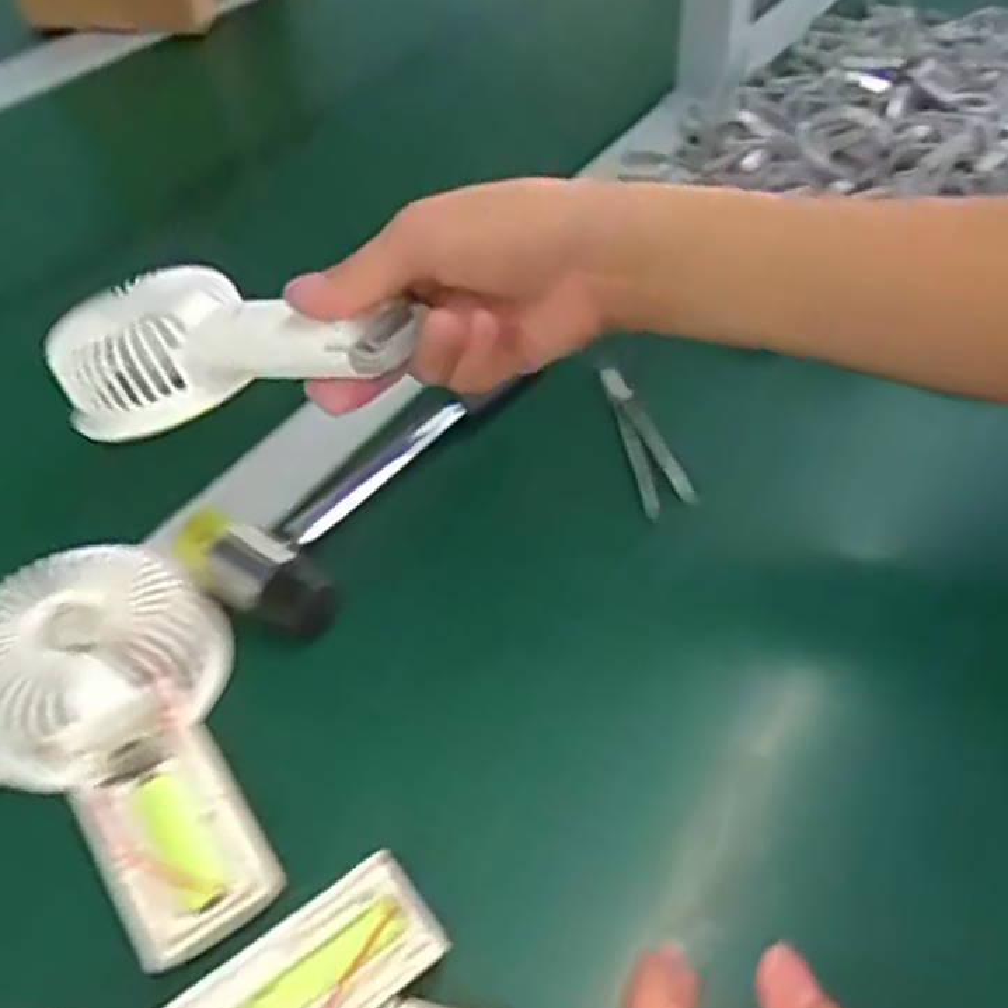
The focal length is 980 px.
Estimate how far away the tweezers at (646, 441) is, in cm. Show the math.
Opposite edges: (604, 363), (657, 520)
True size parallel to the image plane ~ 8.2 cm
Size in pixels = sqrt((657 - 604)**2 + (520 - 363)**2) = 166 px
Distance from the camera = focal length * true size / size in pixels = 980 * 8.2 / 166 = 48.4 cm
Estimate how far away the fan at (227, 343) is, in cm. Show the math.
Opposite edges: (64, 396), (417, 305)
True size parallel to the image plane ~ 15.2 cm
Size in pixels = sqrt((417 - 64)**2 + (396 - 305)**2) = 365 px
Distance from the camera = focal length * true size / size in pixels = 980 * 15.2 / 365 = 40.8 cm
